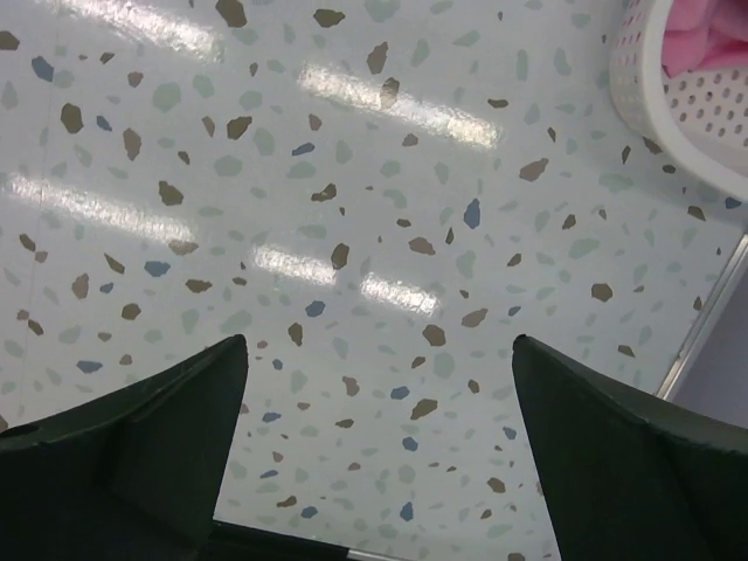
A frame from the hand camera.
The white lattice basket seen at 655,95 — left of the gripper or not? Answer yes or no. No
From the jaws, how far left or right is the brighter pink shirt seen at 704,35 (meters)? Right by 0.189 meters
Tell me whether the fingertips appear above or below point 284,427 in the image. Above
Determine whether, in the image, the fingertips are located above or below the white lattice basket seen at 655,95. Below
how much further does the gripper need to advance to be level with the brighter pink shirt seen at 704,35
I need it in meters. Roughly 0.202 meters
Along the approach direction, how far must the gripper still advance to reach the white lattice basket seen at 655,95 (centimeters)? Roughly 14.5 centimeters
